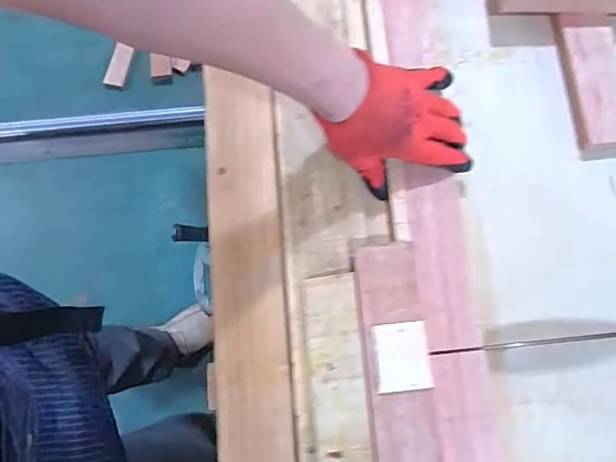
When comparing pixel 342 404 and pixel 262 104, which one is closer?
pixel 342 404

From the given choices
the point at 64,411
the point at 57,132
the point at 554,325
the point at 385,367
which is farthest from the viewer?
the point at 57,132

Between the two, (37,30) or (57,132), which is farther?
(37,30)

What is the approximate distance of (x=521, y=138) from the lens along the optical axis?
0.555 meters

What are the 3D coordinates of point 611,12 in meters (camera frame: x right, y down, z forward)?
(0.353, -0.253, 0.568)

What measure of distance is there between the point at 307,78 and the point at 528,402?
375mm

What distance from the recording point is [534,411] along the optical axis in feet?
1.587

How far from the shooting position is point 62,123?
68.6 cm

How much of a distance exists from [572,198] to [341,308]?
0.940ft

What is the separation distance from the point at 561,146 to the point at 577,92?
0.212 feet

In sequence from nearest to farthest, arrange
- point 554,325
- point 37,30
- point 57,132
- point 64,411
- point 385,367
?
point 385,367 < point 554,325 < point 64,411 < point 57,132 < point 37,30

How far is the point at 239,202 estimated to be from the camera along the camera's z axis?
0.563 meters

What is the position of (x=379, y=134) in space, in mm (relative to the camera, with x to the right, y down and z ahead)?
(64, -86, 444)

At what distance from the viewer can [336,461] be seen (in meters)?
0.445

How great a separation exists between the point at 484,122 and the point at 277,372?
0.358 m

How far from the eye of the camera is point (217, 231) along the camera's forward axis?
1.835 feet

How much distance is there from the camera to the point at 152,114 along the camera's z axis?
695mm

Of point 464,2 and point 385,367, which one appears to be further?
point 464,2

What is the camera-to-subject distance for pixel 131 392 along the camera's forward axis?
1.238 metres

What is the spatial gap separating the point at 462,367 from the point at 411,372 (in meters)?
0.061

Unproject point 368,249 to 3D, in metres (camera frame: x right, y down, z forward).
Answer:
(0.057, 0.017, 0.471)

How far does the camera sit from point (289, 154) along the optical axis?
52.7 centimetres

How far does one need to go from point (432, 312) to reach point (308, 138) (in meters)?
0.219
